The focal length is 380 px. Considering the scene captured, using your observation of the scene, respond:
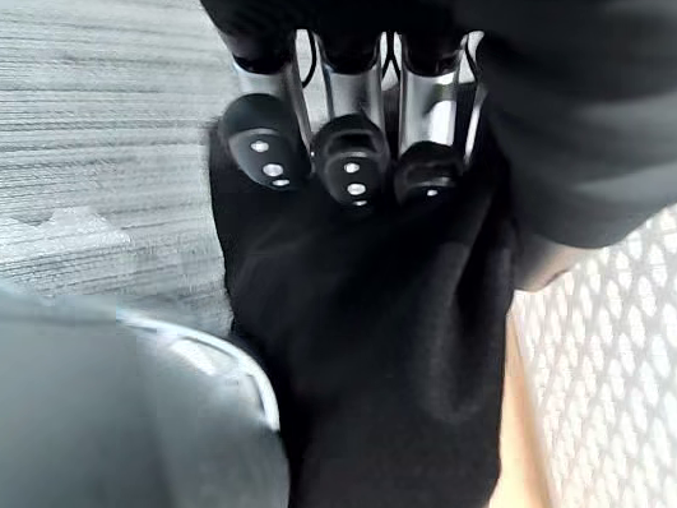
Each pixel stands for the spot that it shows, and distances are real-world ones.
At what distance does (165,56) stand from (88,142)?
0.555 feet

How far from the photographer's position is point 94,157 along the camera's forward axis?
1.755 ft

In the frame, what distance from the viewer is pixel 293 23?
77mm

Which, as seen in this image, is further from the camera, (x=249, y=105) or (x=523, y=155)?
(x=249, y=105)

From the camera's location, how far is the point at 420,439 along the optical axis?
89mm

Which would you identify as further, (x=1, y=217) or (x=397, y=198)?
(x=1, y=217)

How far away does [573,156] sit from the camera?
65 mm

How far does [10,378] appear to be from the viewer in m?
0.127

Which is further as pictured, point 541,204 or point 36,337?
point 36,337

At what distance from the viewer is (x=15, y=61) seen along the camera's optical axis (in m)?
0.524

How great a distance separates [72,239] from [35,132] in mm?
144

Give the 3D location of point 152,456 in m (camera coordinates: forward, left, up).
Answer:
(0.105, 0.048, -0.052)

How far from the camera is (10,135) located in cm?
50.5

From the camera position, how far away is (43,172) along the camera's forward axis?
1.685 ft

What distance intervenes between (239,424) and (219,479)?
0.050ft

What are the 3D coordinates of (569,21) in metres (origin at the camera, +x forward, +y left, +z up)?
(0.048, -0.031, 0.031)

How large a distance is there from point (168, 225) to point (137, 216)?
0.129 ft
